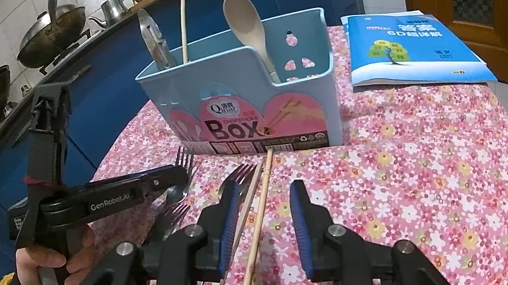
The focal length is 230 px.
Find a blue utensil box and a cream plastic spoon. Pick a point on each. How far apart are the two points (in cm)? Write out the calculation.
Blue utensil box: at (221, 101), depth ≈ 19.6 cm
Cream plastic spoon: at (242, 17), depth ≈ 18.8 cm
Gap across the image ≈ 7.7 cm
Depth gap = 19.6 − 18.8 = 0.8 cm
Distance = √(gap across the image² + depth gap²) = √(7.7² + 0.8²) = 7.7 cm
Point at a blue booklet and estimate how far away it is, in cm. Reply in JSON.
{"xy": [407, 46], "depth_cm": 27.4}
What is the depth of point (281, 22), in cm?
19.6
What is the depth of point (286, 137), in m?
0.211
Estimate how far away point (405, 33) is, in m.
0.311
